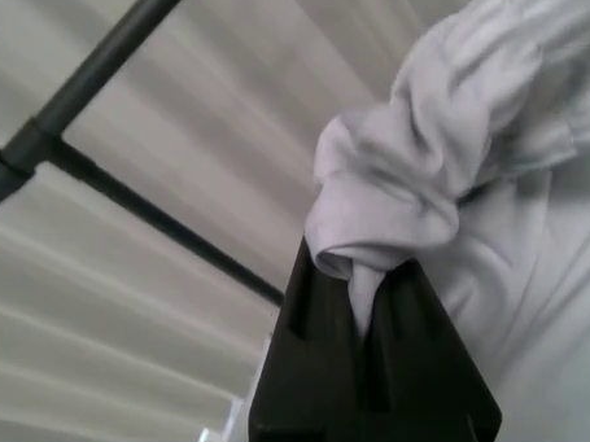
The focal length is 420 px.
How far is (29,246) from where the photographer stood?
1.040 metres

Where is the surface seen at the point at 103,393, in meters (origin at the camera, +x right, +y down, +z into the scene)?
(-0.611, 0.550, 1.358)

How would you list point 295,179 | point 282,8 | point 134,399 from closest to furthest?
point 282,8 < point 295,179 < point 134,399

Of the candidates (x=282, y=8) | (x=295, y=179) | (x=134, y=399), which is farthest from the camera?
(x=134, y=399)

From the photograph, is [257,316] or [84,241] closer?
[84,241]

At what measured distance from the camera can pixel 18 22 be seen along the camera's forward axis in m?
0.818

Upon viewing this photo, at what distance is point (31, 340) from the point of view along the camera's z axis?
118.0cm

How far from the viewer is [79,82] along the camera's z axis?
14.71 inches

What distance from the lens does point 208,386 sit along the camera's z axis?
4.924ft

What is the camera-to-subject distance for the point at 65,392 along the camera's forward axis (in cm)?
131.1

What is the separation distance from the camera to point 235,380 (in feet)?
5.061

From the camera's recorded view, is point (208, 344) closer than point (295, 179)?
No

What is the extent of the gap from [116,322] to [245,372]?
1.718 ft

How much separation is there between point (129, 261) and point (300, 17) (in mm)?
768

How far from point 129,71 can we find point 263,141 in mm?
358

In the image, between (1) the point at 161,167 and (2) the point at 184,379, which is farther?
(2) the point at 184,379

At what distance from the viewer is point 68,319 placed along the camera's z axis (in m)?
1.187

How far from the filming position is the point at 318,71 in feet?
3.495

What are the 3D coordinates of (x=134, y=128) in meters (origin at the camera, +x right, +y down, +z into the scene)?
(-0.376, -0.216, 0.998)

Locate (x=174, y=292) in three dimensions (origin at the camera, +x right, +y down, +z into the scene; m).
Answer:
(-0.358, 0.212, 1.266)

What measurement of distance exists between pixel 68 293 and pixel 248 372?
69.5 cm

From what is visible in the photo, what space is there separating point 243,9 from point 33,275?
83.6cm

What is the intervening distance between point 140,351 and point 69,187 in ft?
1.973
